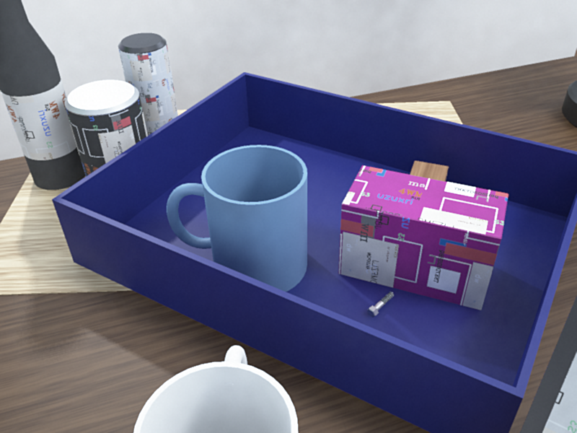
Report the point-to-point distance between the box at column 421, row 235 and the can at column 150, row 76. Answer: about 35.4 cm
Work out how far the can at column 150, row 76 is from the camera's viewpoint. Answer: about 62.4 cm
Tell me whether the mug at column 219, row 401 is closer to the camera than the box at column 421, row 235. Answer yes or no. Answer: yes
Which is the more distant of the spot at column 132, row 162 and the spot at column 223, row 206? Answer: the spot at column 132, row 162
Find the distance between the spot at column 397, row 328 and the camera. Answer: about 46.5 cm
I need to know if the spot at column 351, row 212 is closer than 100 cm to the camera. Answer yes or no. Answer: yes
How far apart are the spot at column 351, row 212 and the spot at column 223, row 206 in real space, point to point? Answer: about 10.6 cm
Looking at this photo, is the spot at column 201, row 278 farther from the camera than the spot at column 316, row 252? Answer yes or no. Answer: no
